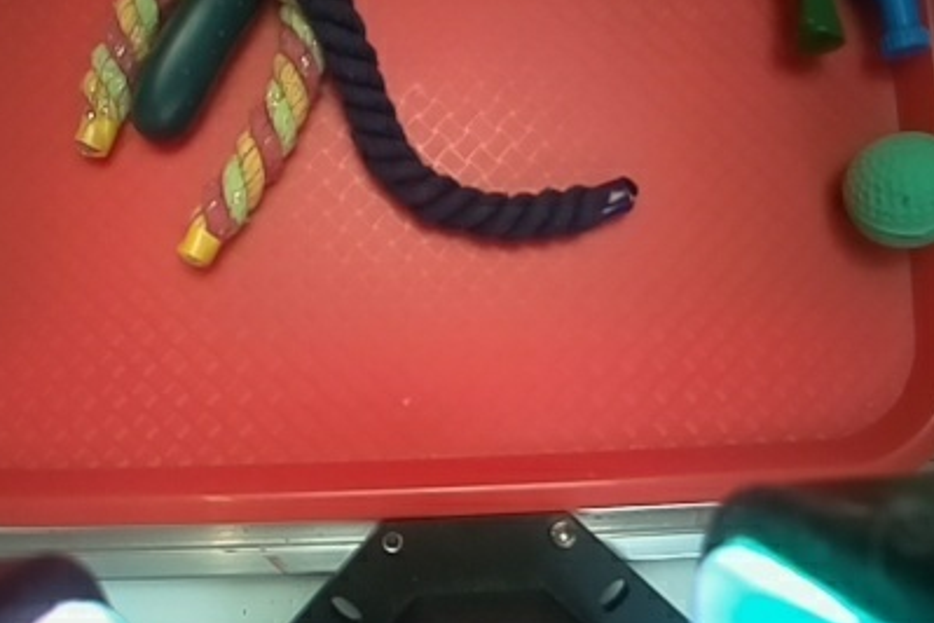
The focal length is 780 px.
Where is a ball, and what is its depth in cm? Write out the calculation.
Position in the image: (909, 190)
Endpoints: (907, 132), (907, 247)
Span in the image = 247 − 132 = 115 px
Actual span ≈ 4.0 cm
Depth = focal length × actual span / span in the image = 780 × 4.0 / 115 = 27.1 cm
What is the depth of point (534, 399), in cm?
28.1
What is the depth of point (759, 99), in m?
0.289
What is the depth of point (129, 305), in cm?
27.8
